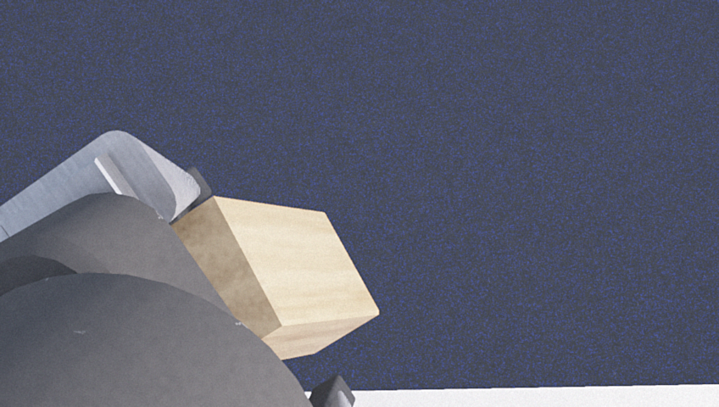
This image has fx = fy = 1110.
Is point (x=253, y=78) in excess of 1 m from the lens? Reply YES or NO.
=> YES
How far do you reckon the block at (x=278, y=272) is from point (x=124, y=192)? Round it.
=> 0.06 m or so.
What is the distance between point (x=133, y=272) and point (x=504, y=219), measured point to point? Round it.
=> It comes to 1.62 m.
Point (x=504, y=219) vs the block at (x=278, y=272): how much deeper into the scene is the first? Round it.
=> It's 1.53 m deeper.
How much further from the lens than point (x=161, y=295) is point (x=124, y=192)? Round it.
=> Point (x=124, y=192) sits 0.05 m further back.
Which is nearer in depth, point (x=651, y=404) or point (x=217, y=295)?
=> That would be point (x=217, y=295).
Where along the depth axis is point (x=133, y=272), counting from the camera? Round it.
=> Estimated at 0.18 m.
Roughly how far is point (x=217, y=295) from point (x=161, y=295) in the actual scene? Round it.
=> I'd say 0.04 m.
